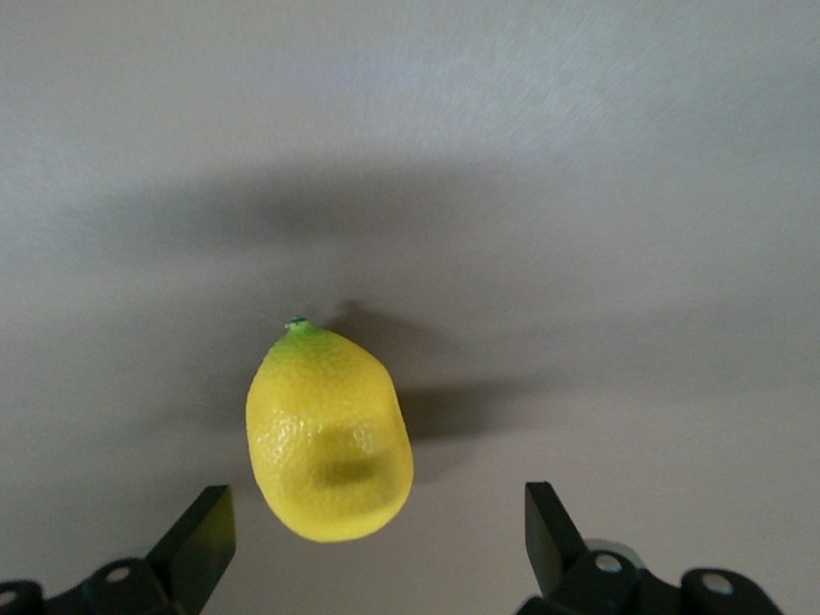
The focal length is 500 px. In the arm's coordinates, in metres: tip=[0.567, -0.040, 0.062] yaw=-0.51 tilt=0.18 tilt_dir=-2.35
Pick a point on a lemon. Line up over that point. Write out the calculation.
Lemon: pixel (331, 458)
Where the gripper would land: (385, 456)
Error right in the picture: about -0.018 m
Error up in the picture: about 0.004 m
Picture right, in the arm's axes = (cos(yaw), sin(yaw)) = (cos(-0.51), sin(-0.51)) = (0.873, -0.488)
Picture up, in the arm's axes = (-sin(yaw), cos(yaw)) = (0.488, 0.873)
Move = error right * picture right + error up * picture up = -0.018 * (0.873, -0.488) + 0.004 * (0.488, 0.873) = (-0.014, 0.012) m
Goal = tip + move = (0.567, -0.040) + (-0.014, 0.012) = (0.553, -0.028) m
Distance to move = sqrt((-0.014)^2 + 0.012^2) = 0.018 m
Lined up to begin with (within 0.02 m)? 0.018 < 0.02, so yes
